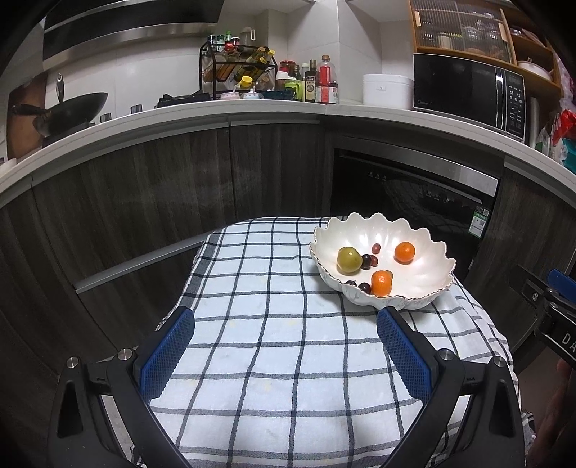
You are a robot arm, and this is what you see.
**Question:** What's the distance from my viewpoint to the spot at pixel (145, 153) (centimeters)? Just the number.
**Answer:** 44

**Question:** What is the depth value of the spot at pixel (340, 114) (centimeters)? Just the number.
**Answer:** 65

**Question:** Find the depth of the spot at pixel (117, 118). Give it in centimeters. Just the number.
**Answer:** 33

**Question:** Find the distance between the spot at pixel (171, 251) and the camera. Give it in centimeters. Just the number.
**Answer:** 60

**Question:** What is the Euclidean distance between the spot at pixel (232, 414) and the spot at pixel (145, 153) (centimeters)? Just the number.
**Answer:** 57

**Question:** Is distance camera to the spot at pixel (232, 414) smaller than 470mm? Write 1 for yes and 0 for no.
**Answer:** 1

